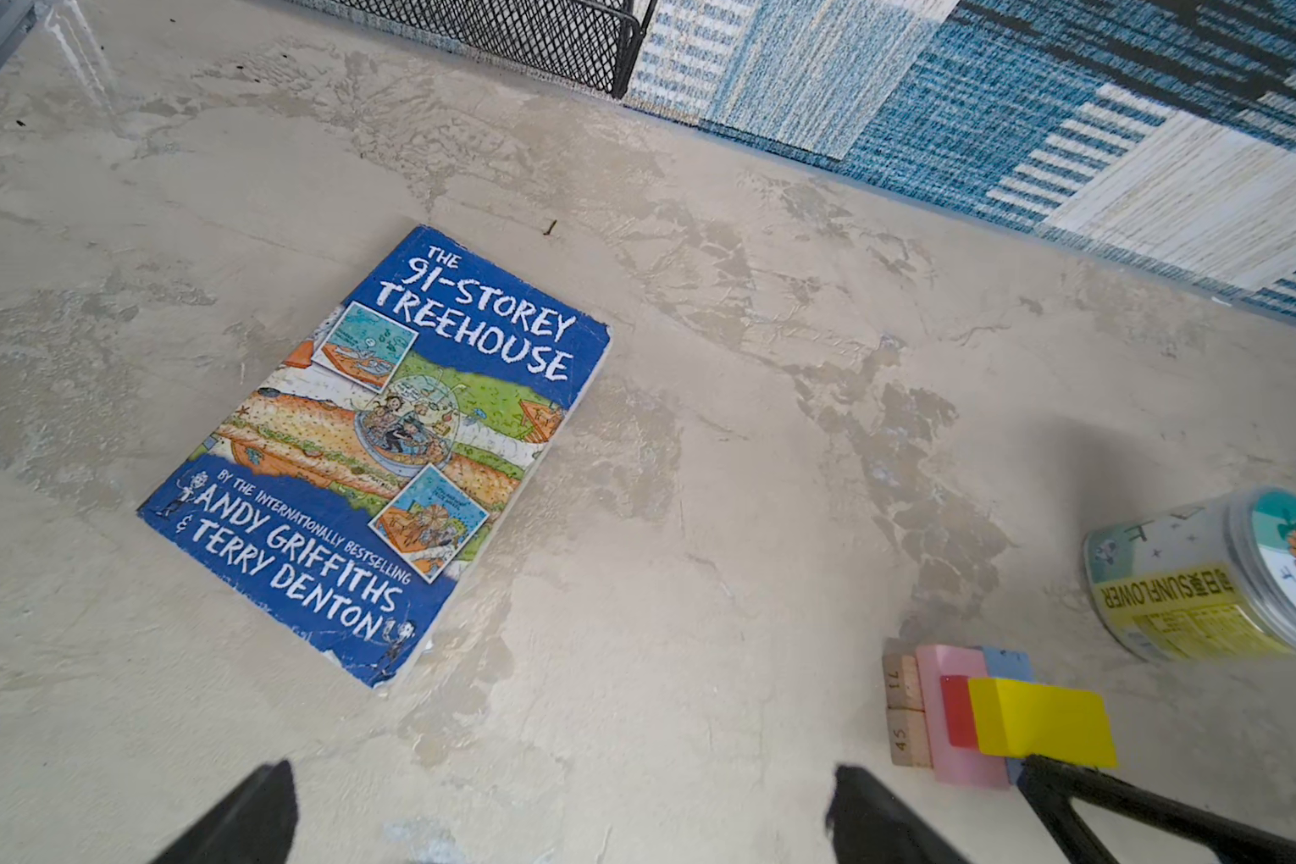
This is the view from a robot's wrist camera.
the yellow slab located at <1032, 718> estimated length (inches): 2.5
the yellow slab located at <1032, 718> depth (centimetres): 25.4
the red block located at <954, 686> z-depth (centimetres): 27.7
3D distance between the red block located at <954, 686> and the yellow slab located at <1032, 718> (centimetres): 3.0
